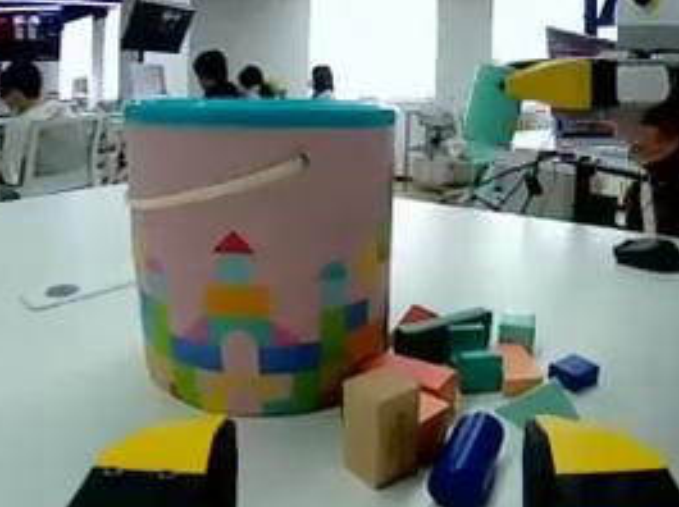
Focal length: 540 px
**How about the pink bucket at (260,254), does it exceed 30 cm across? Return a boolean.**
False

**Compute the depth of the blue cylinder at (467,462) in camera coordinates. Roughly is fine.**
25 cm

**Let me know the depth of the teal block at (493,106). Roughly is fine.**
29 cm

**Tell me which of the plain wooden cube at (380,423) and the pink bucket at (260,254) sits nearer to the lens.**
The plain wooden cube

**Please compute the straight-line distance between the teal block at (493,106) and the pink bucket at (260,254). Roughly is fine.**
16 cm

